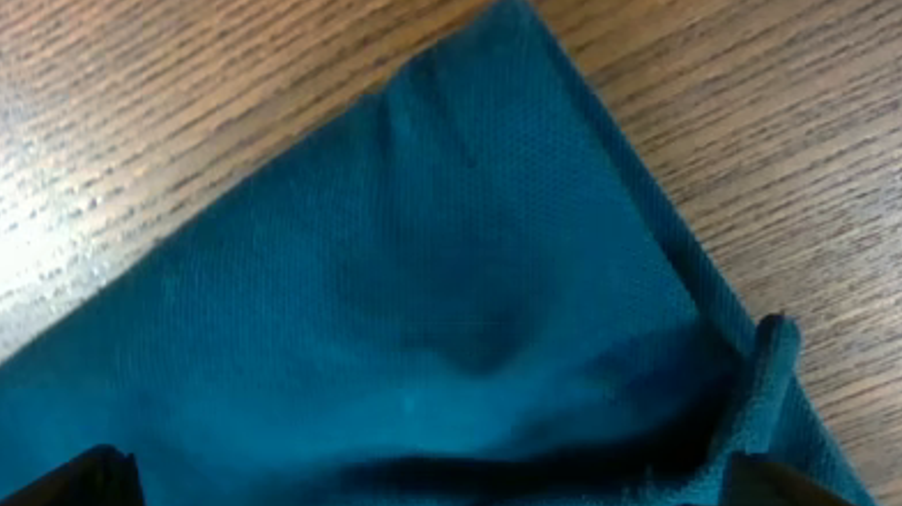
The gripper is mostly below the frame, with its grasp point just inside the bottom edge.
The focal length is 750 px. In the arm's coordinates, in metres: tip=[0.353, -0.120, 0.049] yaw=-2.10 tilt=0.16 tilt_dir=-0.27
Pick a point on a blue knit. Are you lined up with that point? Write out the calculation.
Blue knit: pixel (429, 371)
Where the gripper would land: (442, 323)
Offset right in the image ~ -0.002 m
Offset up in the image ~ -0.010 m
Image right, in the arm's axes = (cos(yaw), sin(yaw)) = (cos(-2.10), sin(-2.10)) = (-0.505, -0.863)
Image up, in the arm's axes = (-sin(yaw), cos(yaw)) = (0.863, -0.505)
Move = offset right * image right + offset up * image up = -0.002 * (-0.505, -0.863) + (-0.010) * (0.863, -0.505) = (-0.008, 0.007) m
New position = tip + move = (0.353, -0.120) + (-0.008, 0.007) = (0.345, -0.113) m
Length of the move = sqrt((-0.008)**2 + 0.007**2) = 0.011 m
Lined up (within 0.02 m)? 0.011 < 0.02, so yes
